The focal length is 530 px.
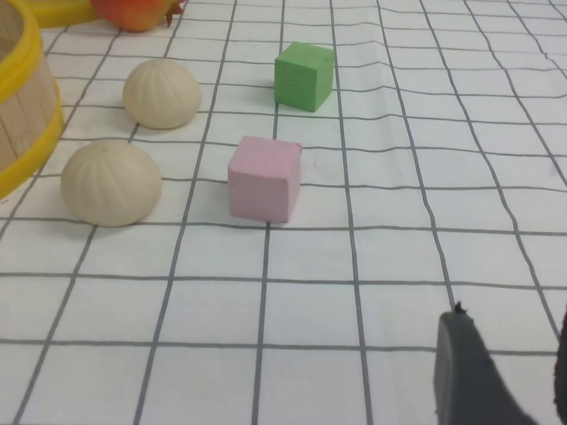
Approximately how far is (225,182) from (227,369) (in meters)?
0.13

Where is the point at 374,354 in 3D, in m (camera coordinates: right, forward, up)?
(0.041, 0.240, -0.064)

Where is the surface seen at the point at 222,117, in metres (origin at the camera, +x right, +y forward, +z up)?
(-0.044, 0.390, 0.069)

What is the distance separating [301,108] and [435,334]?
20.7 cm

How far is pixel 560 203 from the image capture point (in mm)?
315

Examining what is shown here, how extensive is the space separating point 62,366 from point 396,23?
0.42 meters

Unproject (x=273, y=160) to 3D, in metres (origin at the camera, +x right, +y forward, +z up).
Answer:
(-0.005, 0.291, 0.028)

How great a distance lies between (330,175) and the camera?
0.34 meters

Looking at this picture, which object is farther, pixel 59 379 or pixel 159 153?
pixel 159 153

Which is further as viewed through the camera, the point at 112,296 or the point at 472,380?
the point at 112,296

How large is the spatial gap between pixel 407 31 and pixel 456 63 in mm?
70

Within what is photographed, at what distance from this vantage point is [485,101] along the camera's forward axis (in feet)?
1.32

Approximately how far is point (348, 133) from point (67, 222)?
0.623ft

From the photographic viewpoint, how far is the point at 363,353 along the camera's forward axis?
241 millimetres

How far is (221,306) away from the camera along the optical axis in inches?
10.34

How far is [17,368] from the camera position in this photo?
0.784 feet

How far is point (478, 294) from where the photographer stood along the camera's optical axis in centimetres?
26.6

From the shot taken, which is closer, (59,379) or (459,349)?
(459,349)

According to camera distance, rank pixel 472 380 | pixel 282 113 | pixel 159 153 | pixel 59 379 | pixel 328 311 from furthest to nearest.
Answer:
1. pixel 282 113
2. pixel 159 153
3. pixel 328 311
4. pixel 59 379
5. pixel 472 380

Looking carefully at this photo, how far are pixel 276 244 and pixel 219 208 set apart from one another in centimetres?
4.5

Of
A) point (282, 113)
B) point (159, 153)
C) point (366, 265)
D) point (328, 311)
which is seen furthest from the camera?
point (282, 113)

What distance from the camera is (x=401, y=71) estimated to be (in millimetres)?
440

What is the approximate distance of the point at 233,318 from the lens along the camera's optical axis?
0.843ft
